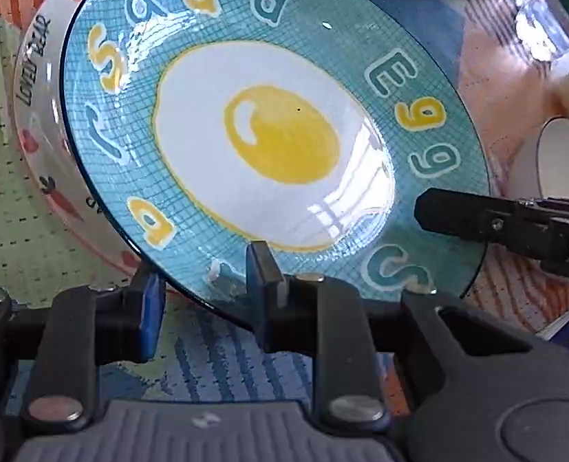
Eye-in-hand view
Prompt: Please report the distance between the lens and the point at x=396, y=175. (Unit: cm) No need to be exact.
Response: 23 cm

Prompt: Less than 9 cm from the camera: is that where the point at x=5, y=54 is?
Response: No

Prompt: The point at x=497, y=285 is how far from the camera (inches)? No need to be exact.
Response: 13 in

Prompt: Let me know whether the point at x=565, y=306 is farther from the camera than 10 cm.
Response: Yes

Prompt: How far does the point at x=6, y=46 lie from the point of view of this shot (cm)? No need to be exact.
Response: 23 cm

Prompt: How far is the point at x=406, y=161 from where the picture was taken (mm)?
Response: 230 mm

